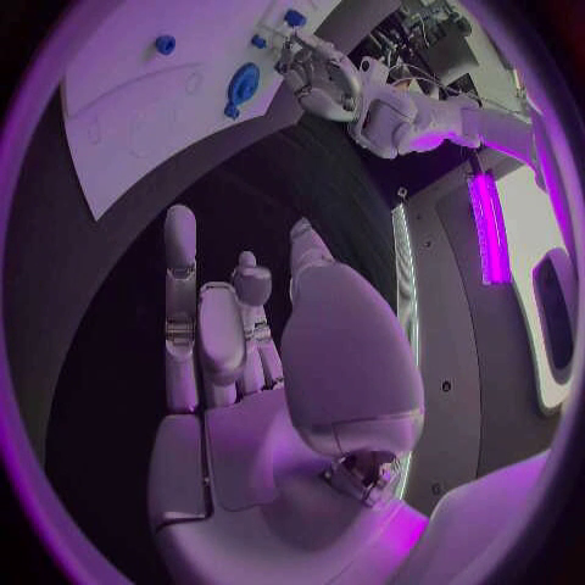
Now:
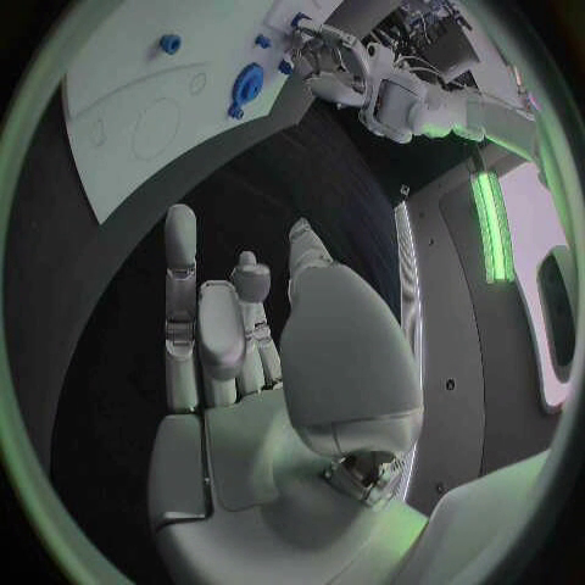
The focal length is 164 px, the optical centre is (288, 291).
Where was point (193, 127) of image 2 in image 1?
[189, 126]
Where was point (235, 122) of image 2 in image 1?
[231, 121]
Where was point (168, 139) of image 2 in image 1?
[165, 137]
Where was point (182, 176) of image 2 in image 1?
[178, 174]
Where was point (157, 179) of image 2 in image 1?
[154, 177]
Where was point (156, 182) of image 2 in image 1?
[152, 180]
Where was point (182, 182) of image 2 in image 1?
[178, 180]
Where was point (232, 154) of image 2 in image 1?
[228, 153]
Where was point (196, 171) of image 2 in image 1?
[193, 169]
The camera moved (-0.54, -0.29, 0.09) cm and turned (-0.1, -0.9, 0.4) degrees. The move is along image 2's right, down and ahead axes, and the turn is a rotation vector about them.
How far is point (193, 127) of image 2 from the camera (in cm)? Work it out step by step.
In image 1: (189, 126)
Lens distortion: too large to triangulate
Estimated depth: about 15.8 cm
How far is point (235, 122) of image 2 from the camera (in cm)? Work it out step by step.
In image 1: (231, 121)
Lens distortion: too large to triangulate
Estimated depth: about 23.8 cm
